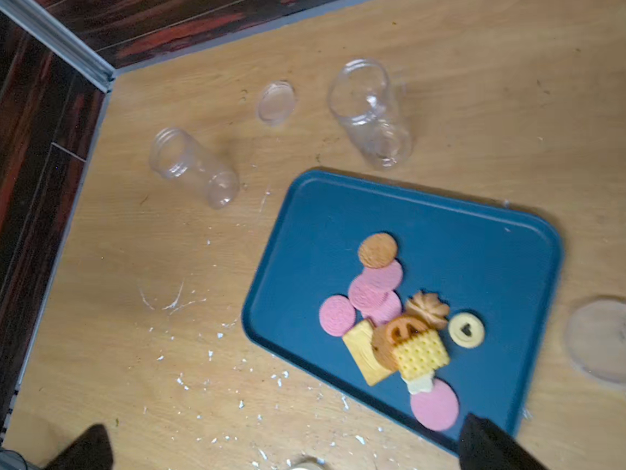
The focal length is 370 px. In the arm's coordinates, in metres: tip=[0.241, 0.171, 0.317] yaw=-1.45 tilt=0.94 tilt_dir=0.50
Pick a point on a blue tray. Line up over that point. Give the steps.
Blue tray: pixel (477, 253)
Going straight down, the gripper lands at: (432, 407)
Gap right in the picture ≈ 0.062 m
Gap up in the picture ≈ 0.135 m
Picture right, in the arm's axes = (cos(yaw), sin(yaw)) = (cos(-1.45), sin(-1.45)) = (0.121, -0.993)
Picture up, in the arm's axes = (-sin(yaw), cos(yaw)) = (0.993, 0.121)
Move = gap right × picture right + gap up × picture up = 0.062 × (0.121, -0.993) + 0.135 × (0.993, 0.121) = (0.142, -0.045) m
Goal = tip + move = (0.241, 0.171) + (0.142, -0.045) = (0.383, 0.126) m
Length of the move = √(0.142² + (-0.045)²) = 0.149 m
Lined up already (within 0.02 m)? 0.149 ≥ 0.02, so no
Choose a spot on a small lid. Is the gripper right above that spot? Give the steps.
Small lid: pixel (615, 341)
Going straight down, the gripper lands at: (432, 407)
Gap right in the picture ≈ 0.149 m
Gap up in the picture ≈ 0.049 m
Picture right, in the arm's axes = (cos(yaw), sin(yaw)) = (cos(-1.45), sin(-1.45)) = (0.121, -0.993)
Picture up, in the arm's axes = (-sin(yaw), cos(yaw)) = (0.993, 0.121)
Move = gap right × picture right + gap up × picture up = 0.149 × (0.121, -0.993) + 0.049 × (0.993, 0.121) = (0.067, -0.142) m
Goal = tip + move = (0.241, 0.171) + (0.067, -0.142) = (0.308, 0.029) m
Length of the move = √(0.067² + (-0.142)²) = 0.157 m
Lined up (within 0.02 m)? 0.157 ≥ 0.02, so no
